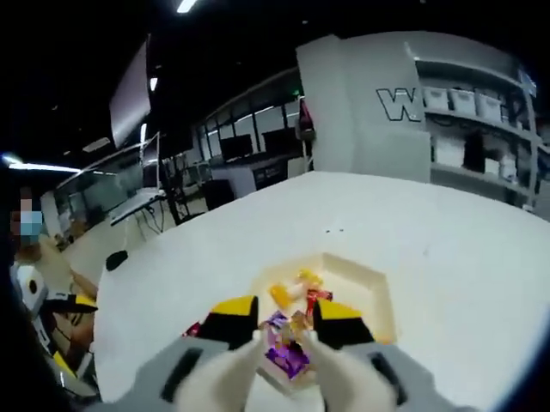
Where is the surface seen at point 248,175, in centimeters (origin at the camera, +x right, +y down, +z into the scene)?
(-41.8, -49.1, 213.5)

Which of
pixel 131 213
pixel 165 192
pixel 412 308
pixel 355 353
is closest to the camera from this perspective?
pixel 355 353

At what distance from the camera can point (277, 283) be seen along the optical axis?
0.27 metres

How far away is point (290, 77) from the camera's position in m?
2.62

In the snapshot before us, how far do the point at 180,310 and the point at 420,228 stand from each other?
0.55 m

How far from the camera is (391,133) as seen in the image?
0.75 m

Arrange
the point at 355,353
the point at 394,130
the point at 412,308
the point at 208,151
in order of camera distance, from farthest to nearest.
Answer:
1. the point at 208,151
2. the point at 394,130
3. the point at 412,308
4. the point at 355,353

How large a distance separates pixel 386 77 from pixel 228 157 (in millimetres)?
2542

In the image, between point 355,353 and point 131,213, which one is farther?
point 131,213

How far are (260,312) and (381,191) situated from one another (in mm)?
617

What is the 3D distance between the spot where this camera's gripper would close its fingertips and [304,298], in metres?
0.13

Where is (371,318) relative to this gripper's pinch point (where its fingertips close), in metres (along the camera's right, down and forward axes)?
(0.103, 0.078, 0.057)

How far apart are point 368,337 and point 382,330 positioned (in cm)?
14.3

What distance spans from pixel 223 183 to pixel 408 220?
2397 millimetres

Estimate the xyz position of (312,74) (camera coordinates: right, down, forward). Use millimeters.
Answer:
(413, -2002, 1944)

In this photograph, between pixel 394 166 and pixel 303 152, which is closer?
pixel 394 166

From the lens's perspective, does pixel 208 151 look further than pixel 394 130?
Yes

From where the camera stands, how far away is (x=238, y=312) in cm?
8.0

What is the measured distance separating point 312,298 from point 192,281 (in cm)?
23.8

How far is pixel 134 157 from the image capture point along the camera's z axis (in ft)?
12.50

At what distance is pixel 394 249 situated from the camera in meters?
0.31

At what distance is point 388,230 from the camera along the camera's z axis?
1.248 ft

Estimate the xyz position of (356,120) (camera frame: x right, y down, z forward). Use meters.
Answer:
(0.977, -1.274, 2.027)

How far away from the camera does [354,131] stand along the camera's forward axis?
2029mm

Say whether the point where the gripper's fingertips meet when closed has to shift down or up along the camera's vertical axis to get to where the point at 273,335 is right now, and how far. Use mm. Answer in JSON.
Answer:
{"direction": "down", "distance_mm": 83}

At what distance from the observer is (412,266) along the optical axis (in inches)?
10.14

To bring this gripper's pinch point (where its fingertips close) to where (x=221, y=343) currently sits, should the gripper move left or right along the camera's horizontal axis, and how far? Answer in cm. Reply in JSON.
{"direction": "left", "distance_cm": 3.5}
